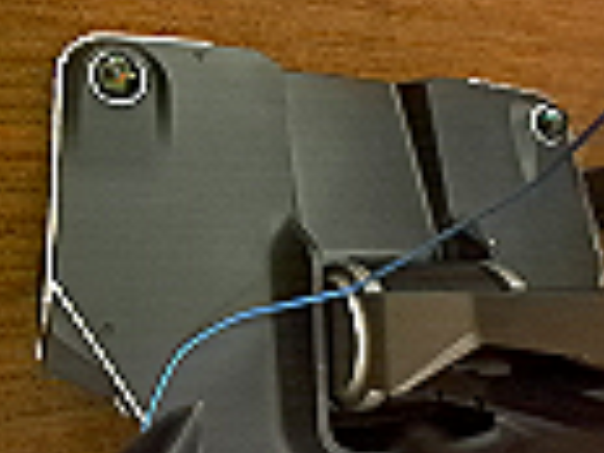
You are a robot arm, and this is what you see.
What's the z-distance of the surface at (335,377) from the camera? 0.392 m
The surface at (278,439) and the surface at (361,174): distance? 0.307 m
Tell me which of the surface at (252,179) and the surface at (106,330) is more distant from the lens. the surface at (252,179)
